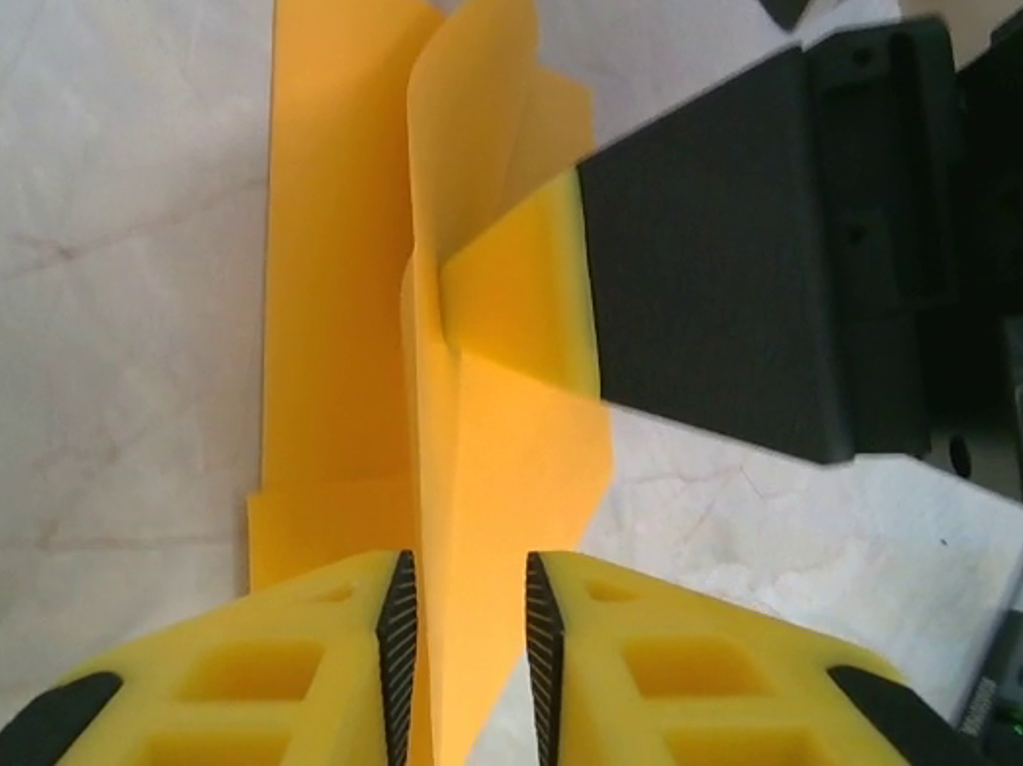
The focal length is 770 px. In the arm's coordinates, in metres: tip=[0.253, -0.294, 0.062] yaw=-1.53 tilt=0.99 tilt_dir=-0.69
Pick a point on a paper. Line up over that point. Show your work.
Paper: at (339, 217)
Spot straight below the gripper: (273, 561)
Gap right in the image ≈ 0.009 m
Gap up in the image ≈ 0.060 m
Image right, in the arm's axes = (cos(yaw), sin(yaw)) = (cos(-1.53), sin(-1.53)) = (0.041, -0.999)
Image up, in the arm's axes = (-sin(yaw), cos(yaw)) = (0.999, 0.041)
Move = gap right * image right + gap up * image up = 0.009 * (0.041, -0.999) + 0.060 * (0.999, 0.041) = (0.060, -0.007) m
Goal = tip + move = (0.253, -0.294) + (0.060, -0.007) = (0.313, -0.301) m
Distance to move = sqrt(0.060^2 + (-0.007)^2) = 0.060 m
Lined up already (within 0.02 m)? 0.060 >= 0.02, so no
